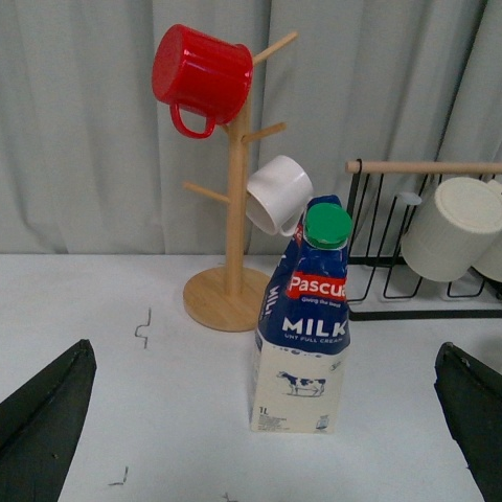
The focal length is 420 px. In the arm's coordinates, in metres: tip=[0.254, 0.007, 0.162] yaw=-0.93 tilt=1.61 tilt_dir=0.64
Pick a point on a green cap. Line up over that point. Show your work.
Green cap: pixel (327, 220)
Where the gripper would land: below the picture
Gap right in the picture ≈ 0.065 m
Gap up in the picture ≈ 0.175 m
Picture right, in the arm's axes = (cos(yaw), sin(yaw)) = (cos(-0.93), sin(-0.93)) = (0.598, -0.802)
Picture up, in the arm's axes = (-sin(yaw), cos(yaw)) = (0.802, 0.598)
Move = gap right * picture right + gap up * picture up = 0.065 * (0.598, -0.802) + 0.175 * (0.802, 0.598) = (0.179, 0.053) m
New position = tip + move = (0.254, 0.007) + (0.179, 0.053) = (0.433, 0.060) m
Length of the move = sqrt(0.179^2 + 0.053^2) = 0.187 m
Lined up already (within 0.02 m)? 0.187 >= 0.02, so no
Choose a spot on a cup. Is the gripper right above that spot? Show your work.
Cup: pixel (202, 73)
Where the gripper would land: below the picture
Gap right in the picture ≈ -0.024 m
Gap up in the picture ≈ 0.297 m
Picture right, in the arm's axes = (cos(yaw), sin(yaw)) = (cos(-0.93), sin(-0.93)) = (0.598, -0.802)
Picture up, in the arm's axes = (-sin(yaw), cos(yaw)) = (0.802, 0.598)
Move = gap right * picture right + gap up * picture up = -0.024 * (0.598, -0.802) + 0.297 * (0.802, 0.598) = (0.224, 0.197) m
New position = tip + move = (0.254, 0.007) + (0.224, 0.197) = (0.478, 0.204) m
Length of the move = sqrt(0.224^2 + 0.197^2) = 0.298 m
Lined up (within 0.02 m)? 0.298 >= 0.02, so no
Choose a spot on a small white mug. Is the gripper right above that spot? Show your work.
Small white mug: pixel (460, 220)
Where the gripper would land: below the picture
Gap right in the picture ≈ 0.235 m
Gap up in the picture ≈ 0.302 m
Picture right, in the arm's axes = (cos(yaw), sin(yaw)) = (cos(-0.93), sin(-0.93)) = (0.598, -0.802)
Picture up, in the arm's axes = (-sin(yaw), cos(yaw)) = (0.802, 0.598)
Move = gap right * picture right + gap up * picture up = 0.235 * (0.598, -0.802) + 0.302 * (0.802, 0.598) = (0.383, -0.008) m
New position = tip + move = (0.254, 0.007) + (0.383, -0.008) = (0.637, -0.001) m
Length of the move = sqrt(0.383^2 + (-0.008)^2) = 0.383 m
Lined up (within 0.02 m)? 0.383 >= 0.02, so no
